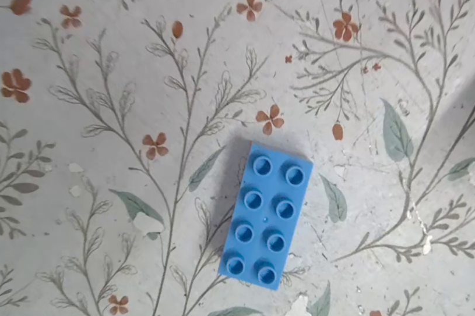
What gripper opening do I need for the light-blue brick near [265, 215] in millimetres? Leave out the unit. 32
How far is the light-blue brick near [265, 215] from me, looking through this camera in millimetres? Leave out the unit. 193
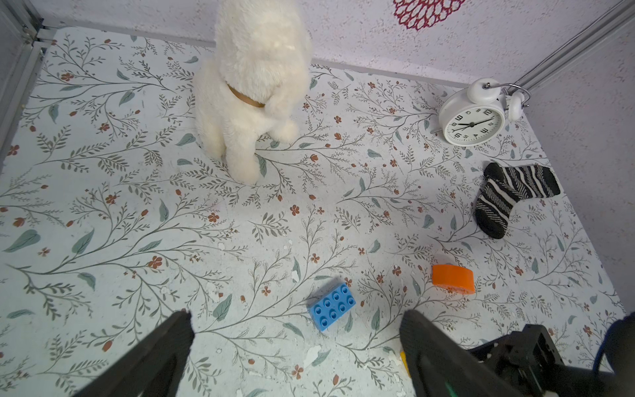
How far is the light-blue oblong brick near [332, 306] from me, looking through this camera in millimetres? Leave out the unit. 314
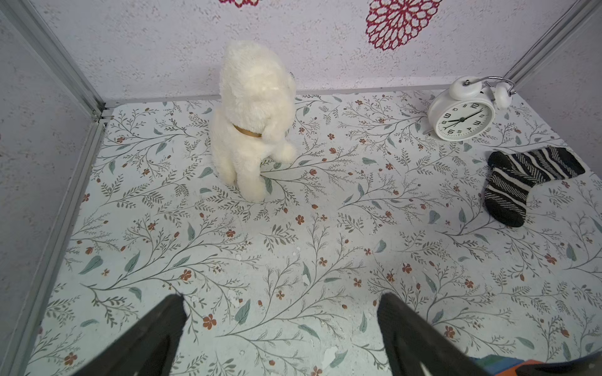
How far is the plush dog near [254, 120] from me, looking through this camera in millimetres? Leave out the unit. 281
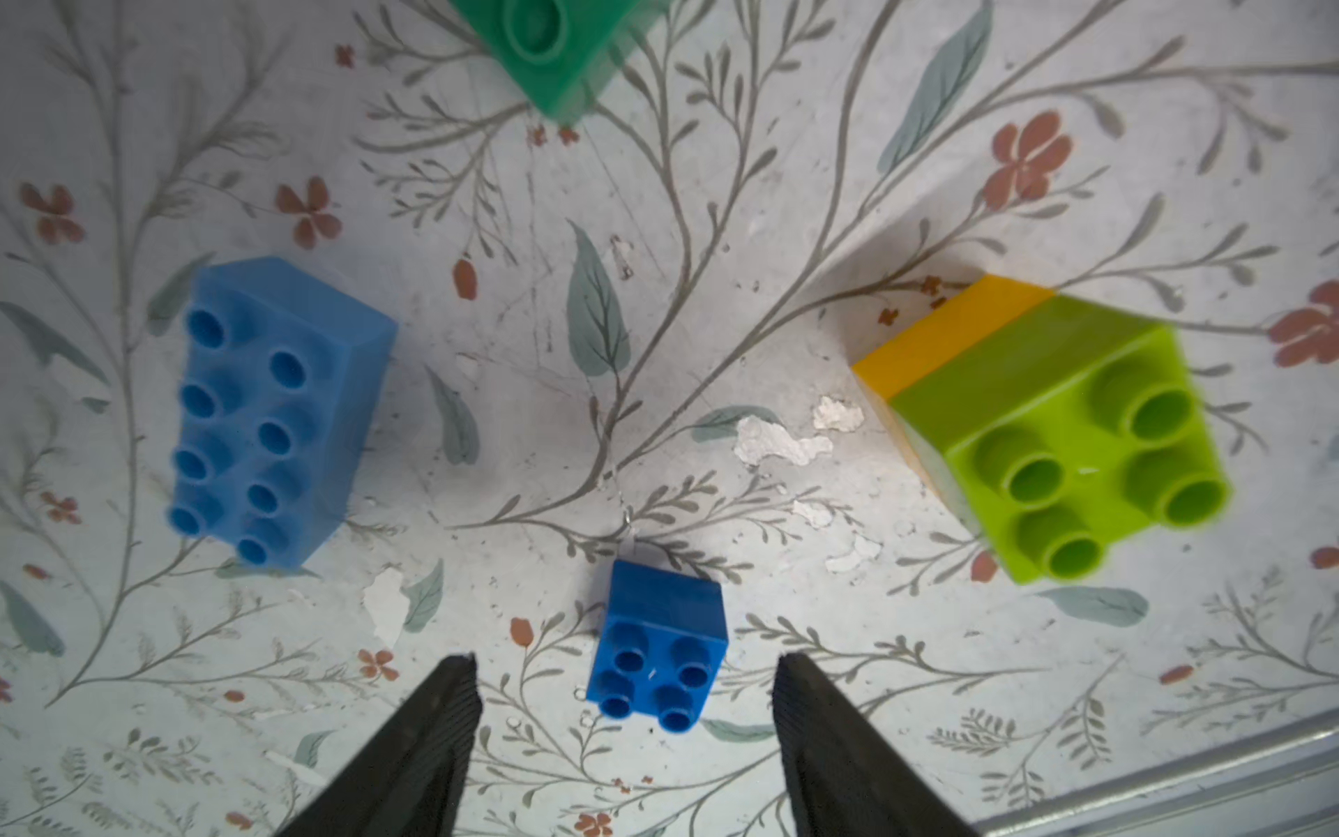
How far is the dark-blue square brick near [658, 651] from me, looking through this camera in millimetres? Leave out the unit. 118
